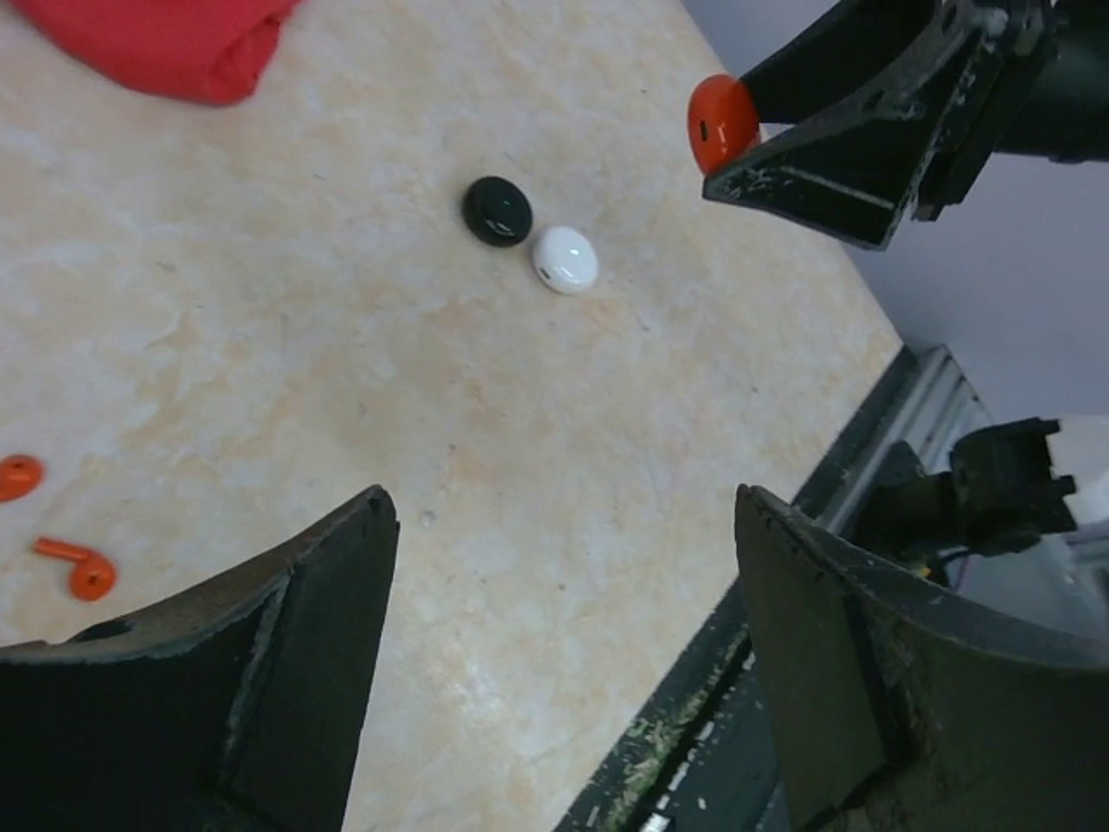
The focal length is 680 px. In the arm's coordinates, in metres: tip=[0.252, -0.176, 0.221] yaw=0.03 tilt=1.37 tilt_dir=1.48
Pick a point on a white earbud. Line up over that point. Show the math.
White earbud: pixel (564, 259)
Spot straight below the gripper: (336, 635)
Error right in the image ≈ 0.108 m
Error up in the image ≈ 0.250 m
Image right, in the arm's axes = (cos(yaw), sin(yaw)) = (cos(0.03), sin(0.03)) = (1.000, 0.030)
Image up, in the arm's axes = (-sin(yaw), cos(yaw)) = (-0.030, 1.000)
Move = error right × image right + error up × image up = 0.108 × (1.000, 0.030) + 0.250 × (-0.030, 1.000) = (0.101, 0.253) m
Goal = tip + move = (0.252, -0.176) + (0.101, 0.253) = (0.353, 0.077) m
Distance to move = √(0.101² + 0.253²) = 0.272 m
Lined up before moving (within 0.02 m)? 0.272 ≥ 0.02, so no
